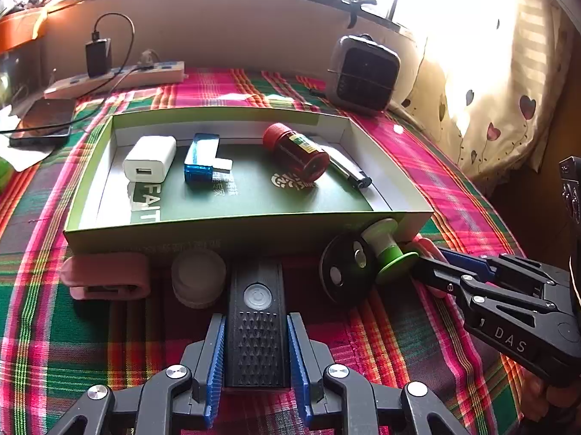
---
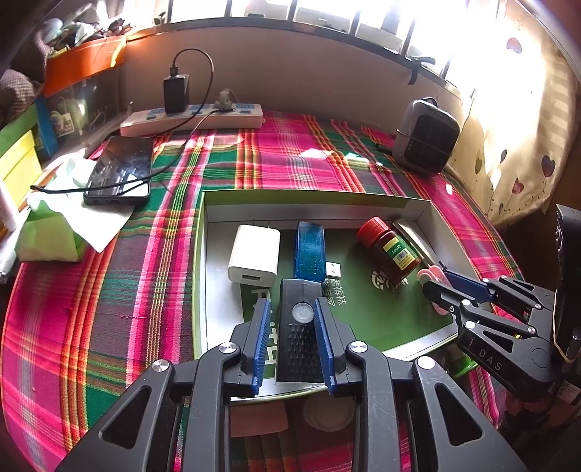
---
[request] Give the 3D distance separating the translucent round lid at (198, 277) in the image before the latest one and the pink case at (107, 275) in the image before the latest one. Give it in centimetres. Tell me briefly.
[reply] Approximately 4.5 centimetres.
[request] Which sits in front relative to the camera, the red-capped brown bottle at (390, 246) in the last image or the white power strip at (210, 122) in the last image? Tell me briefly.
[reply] That would be the red-capped brown bottle.
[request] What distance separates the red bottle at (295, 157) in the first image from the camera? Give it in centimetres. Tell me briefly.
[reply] 19.3 centimetres.
